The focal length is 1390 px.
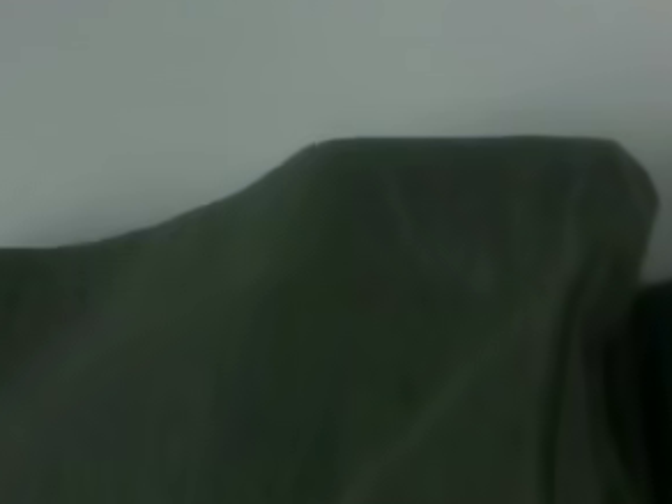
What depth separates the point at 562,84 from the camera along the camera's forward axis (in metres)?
0.289

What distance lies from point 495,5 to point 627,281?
0.305 feet

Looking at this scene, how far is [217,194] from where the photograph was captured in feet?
1.128

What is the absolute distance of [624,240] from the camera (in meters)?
0.242

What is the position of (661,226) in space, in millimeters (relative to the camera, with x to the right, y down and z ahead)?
(58, -4, 259)

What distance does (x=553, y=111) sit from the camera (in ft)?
0.942

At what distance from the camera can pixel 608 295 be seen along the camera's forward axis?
240 mm

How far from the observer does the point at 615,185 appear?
0.807 ft

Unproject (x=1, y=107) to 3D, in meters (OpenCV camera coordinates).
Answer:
(-0.105, -0.046, 0.430)

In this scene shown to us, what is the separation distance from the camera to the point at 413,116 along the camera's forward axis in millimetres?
312

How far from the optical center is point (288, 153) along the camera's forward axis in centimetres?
33.4

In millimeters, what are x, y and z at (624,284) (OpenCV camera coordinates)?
(49, 6, 241)

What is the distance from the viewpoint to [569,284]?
24.0cm
